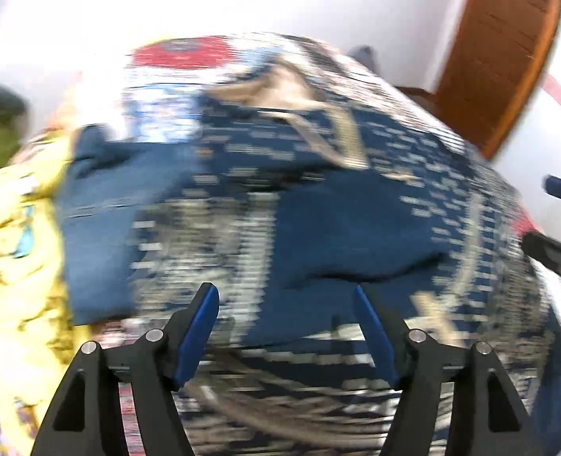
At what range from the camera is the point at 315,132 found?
247mm

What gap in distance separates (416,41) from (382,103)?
162.4cm

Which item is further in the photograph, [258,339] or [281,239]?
[281,239]

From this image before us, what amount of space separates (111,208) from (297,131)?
9.85 inches

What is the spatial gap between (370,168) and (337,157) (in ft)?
0.135

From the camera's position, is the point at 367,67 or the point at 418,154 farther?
the point at 367,67

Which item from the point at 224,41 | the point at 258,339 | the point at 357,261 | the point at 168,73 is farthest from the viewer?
the point at 224,41

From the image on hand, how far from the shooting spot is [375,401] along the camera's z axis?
0.416ft

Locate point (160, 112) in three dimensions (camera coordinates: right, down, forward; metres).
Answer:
(-0.215, -0.205, 0.361)

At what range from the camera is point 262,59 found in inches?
17.69

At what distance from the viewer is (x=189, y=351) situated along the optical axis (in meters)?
0.075

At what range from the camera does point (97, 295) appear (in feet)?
0.649

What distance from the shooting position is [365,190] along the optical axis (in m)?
0.249

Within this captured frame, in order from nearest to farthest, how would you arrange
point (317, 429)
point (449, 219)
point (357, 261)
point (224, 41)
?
1. point (317, 429)
2. point (357, 261)
3. point (449, 219)
4. point (224, 41)

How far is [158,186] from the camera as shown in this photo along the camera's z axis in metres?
0.303

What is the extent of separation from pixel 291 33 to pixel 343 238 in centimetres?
139.4

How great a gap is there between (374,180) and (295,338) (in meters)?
0.185

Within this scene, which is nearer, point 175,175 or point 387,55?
point 175,175

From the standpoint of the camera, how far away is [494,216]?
25.3 cm

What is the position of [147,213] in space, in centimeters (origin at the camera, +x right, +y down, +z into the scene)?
(-13.3, -1.4, 21.7)

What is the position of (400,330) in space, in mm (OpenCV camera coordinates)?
(43, 37, 74)

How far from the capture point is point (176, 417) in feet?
0.153

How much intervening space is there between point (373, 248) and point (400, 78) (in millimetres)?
2030
